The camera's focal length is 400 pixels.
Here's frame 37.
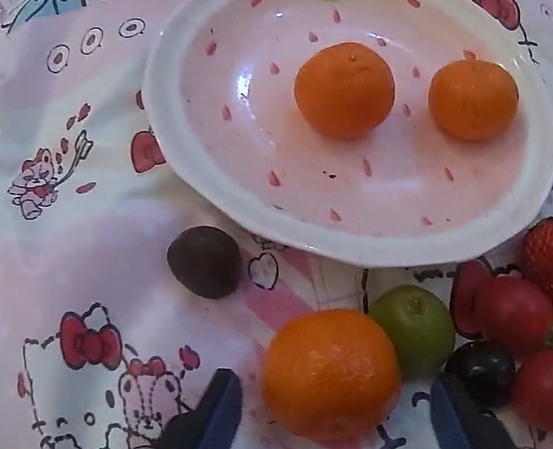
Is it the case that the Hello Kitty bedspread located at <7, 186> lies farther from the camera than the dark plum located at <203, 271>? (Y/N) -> Y.
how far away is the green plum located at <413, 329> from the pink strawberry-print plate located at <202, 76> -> Approximately 146 mm.
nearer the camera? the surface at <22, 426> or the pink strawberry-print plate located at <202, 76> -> The surface at <22, 426>.
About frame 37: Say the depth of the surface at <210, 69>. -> Approximately 186 mm.
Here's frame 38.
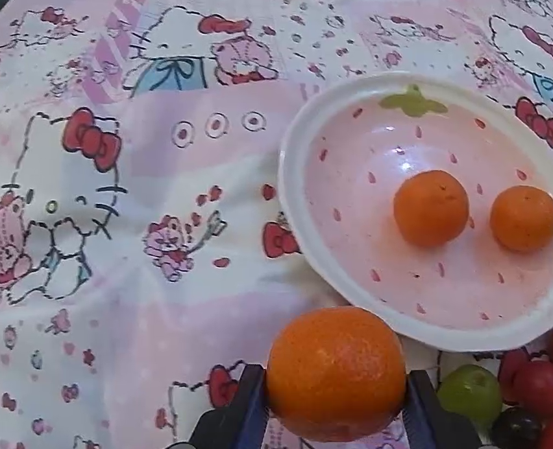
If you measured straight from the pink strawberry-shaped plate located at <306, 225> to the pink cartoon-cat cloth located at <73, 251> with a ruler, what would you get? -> Approximately 131 mm.
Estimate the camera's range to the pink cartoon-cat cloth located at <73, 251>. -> Approximately 205 mm.
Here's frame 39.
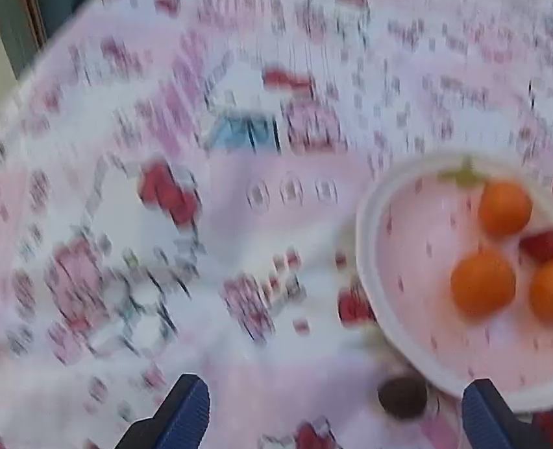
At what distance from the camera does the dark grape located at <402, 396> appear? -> Approximately 183 mm.
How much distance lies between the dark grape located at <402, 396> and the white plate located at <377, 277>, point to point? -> Approximately 72 mm.
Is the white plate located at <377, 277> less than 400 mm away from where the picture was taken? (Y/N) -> Y.
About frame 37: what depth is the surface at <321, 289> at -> Approximately 144 mm.
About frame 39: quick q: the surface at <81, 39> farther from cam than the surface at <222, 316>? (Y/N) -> Y.
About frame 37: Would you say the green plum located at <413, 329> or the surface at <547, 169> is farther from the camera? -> The surface at <547, 169>.
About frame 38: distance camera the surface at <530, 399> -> Approximately 158 mm.
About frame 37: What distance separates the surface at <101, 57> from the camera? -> Approximately 184 mm.
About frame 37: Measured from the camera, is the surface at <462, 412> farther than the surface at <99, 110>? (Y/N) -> N.
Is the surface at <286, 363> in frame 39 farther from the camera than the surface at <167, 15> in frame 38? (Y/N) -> N.
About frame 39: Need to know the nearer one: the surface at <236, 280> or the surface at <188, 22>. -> The surface at <236, 280>.
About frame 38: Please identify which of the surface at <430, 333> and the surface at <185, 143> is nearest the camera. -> The surface at <430, 333>.
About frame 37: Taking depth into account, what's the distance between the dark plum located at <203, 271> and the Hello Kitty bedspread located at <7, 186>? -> Approximately 113 mm.
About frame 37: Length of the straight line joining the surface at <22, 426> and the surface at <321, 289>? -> Approximately 127 mm.
